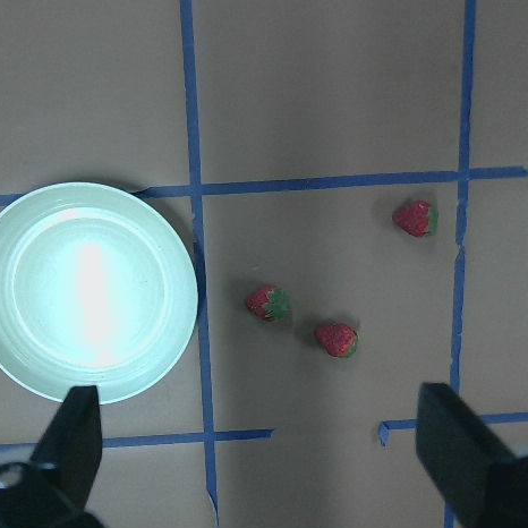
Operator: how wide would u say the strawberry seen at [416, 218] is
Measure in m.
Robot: ~0.035 m
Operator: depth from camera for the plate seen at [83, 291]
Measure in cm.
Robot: ~47.6 cm
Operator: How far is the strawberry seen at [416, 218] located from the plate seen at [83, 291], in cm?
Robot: ~29.7 cm
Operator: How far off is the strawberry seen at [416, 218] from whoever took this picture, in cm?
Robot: ~44.9 cm
